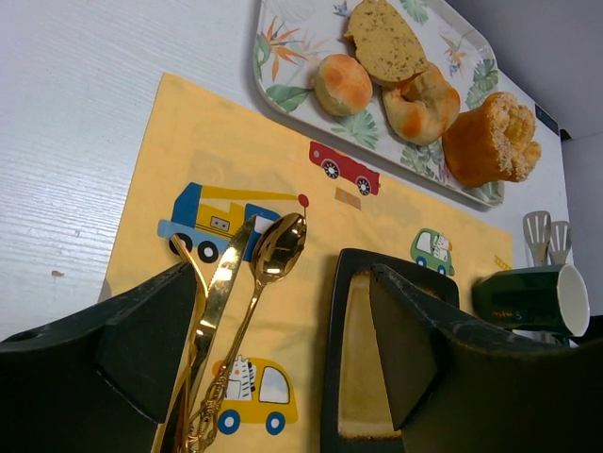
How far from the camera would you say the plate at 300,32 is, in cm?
approximately 40.2 cm

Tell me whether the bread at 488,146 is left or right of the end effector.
right

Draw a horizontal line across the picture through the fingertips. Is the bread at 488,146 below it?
no

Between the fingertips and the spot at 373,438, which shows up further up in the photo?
the fingertips

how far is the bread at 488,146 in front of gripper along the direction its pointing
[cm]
approximately 29.4 cm

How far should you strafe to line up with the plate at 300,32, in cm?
right: 0.9 cm

